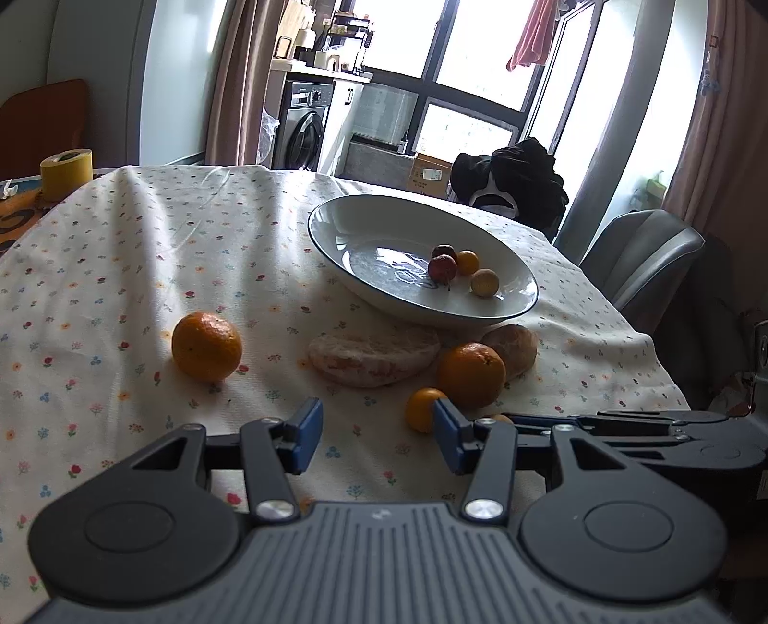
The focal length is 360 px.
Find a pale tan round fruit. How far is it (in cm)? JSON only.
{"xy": [484, 282], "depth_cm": 30.8}
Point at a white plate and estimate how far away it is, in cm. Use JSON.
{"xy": [379, 241], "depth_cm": 34.5}
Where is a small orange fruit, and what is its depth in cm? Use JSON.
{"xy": [206, 345], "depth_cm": 16.3}
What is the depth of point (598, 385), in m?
0.269
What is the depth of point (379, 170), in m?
2.668
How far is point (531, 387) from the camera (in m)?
0.246
